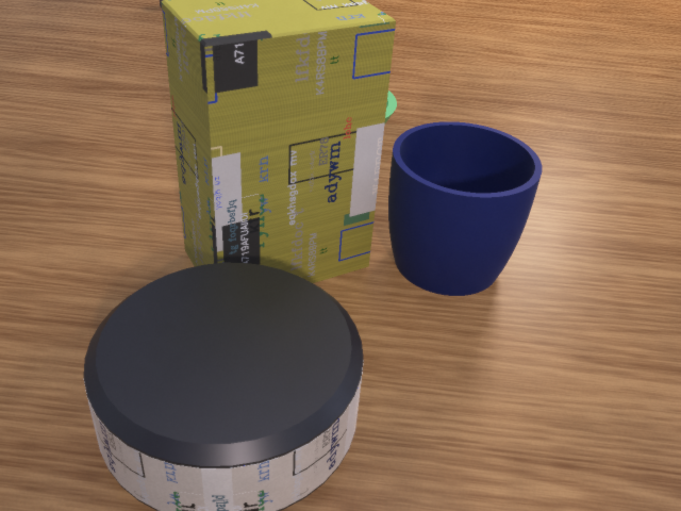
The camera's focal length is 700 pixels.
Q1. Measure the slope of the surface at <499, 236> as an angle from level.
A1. About 87 degrees

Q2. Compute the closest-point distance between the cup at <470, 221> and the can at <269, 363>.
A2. About 5.1 centimeters

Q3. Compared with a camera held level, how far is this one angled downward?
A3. About 38 degrees

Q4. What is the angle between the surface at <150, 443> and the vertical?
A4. About 45 degrees

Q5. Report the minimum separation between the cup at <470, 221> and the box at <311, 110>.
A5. About 0.6 centimeters

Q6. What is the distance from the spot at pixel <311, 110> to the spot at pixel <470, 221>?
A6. About 7.3 centimeters

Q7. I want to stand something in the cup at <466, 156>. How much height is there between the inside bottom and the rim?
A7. About 5.1 centimeters

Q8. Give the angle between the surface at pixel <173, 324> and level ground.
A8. About 0 degrees

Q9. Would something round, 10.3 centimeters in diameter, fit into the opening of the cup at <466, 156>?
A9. Nope

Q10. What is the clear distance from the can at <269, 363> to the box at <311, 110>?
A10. About 0.9 centimeters

